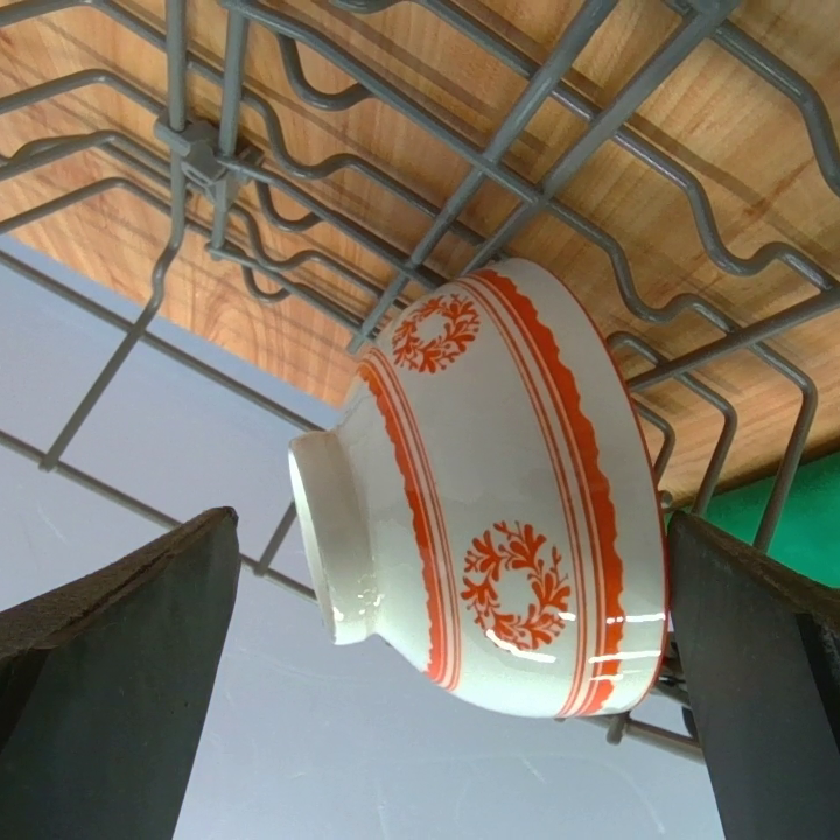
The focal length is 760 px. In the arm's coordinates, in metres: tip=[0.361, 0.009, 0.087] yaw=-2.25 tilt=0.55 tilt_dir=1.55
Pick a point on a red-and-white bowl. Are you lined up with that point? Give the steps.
Red-and-white bowl: pixel (497, 506)
Spot straight below the gripper: (452, 523)
Gap right in the picture ≈ 0.007 m
Gap up in the picture ≈ 0.008 m
Picture right, in the arm's axes = (cos(yaw), sin(yaw)) = (cos(-2.25), sin(-2.25)) = (-0.628, -0.778)
Picture up, in the arm's axes = (-sin(yaw), cos(yaw)) = (0.778, -0.628)
Move = gap right * picture right + gap up * picture up = 0.007 * (-0.628, -0.778) + 0.008 * (0.778, -0.628) = (0.002, -0.010) m
Goal = tip + move = (0.361, 0.009) + (0.002, -0.010) = (0.363, -0.001) m
Length of the move = sqrt(0.002^2 + (-0.010)^2) = 0.010 m
Lined up (within 0.02 m)? 0.010 < 0.02, so yes
